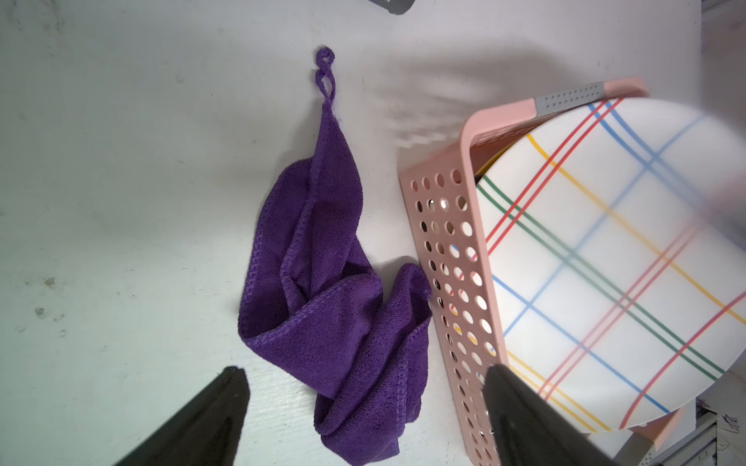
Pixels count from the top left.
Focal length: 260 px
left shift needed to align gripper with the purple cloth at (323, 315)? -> Yes.
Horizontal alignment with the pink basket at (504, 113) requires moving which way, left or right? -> To bring the tool in line with the pink basket at (504, 113), nudge it right.
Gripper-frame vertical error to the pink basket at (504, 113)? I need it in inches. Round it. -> The TCP, moving up or down in the gripper's frame to center on the pink basket at (504, 113), needs to go 3 inches up.
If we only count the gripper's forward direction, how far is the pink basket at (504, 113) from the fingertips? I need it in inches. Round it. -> The axial distance from the jaws to the pink basket at (504, 113) is 4 inches.
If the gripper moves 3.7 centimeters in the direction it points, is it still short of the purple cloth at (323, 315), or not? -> Yes.
